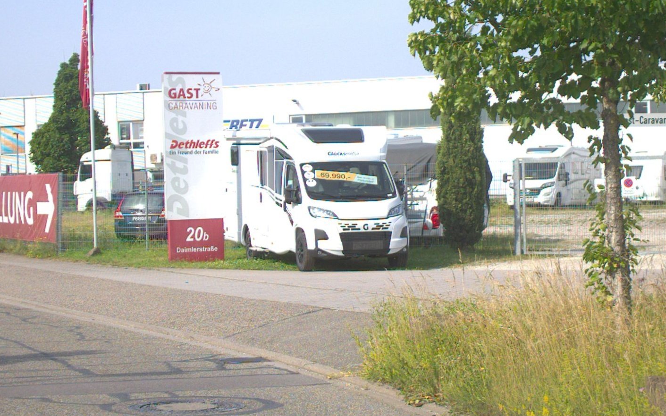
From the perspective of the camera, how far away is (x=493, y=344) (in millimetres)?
11821

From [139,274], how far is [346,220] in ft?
13.7

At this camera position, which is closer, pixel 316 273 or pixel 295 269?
pixel 316 273

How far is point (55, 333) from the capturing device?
19446 mm

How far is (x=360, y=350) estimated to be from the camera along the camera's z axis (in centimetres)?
1589

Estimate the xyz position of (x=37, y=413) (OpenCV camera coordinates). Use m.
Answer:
(-2.14, 1.48, 11.69)

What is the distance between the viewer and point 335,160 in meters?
30.9

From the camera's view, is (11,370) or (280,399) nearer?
(280,399)

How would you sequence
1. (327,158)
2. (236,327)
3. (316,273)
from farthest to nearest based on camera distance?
(327,158)
(316,273)
(236,327)

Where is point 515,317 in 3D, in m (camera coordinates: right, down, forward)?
(1.35, 0.80, 11.94)

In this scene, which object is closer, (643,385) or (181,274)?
(643,385)

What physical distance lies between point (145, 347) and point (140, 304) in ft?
19.7

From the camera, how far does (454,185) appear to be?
34.8m

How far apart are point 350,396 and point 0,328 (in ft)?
28.9

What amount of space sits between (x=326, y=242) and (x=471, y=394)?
735 inches

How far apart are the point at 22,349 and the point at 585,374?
910cm

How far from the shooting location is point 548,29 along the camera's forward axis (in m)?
11.0

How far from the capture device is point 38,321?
21.6m

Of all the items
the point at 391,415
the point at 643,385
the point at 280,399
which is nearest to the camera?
the point at 643,385

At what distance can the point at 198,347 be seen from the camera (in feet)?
56.8

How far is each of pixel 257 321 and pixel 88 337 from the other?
2201 millimetres

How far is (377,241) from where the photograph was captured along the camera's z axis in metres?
29.7

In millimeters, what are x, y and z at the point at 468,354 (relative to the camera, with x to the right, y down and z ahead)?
(983, 1058, 11708)
